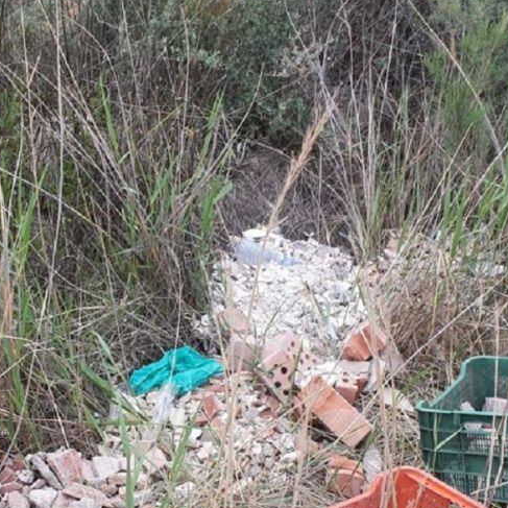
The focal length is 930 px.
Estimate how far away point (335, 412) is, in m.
2.400
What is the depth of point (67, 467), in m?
2.238
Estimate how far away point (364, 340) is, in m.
2.734
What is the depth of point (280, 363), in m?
2.641
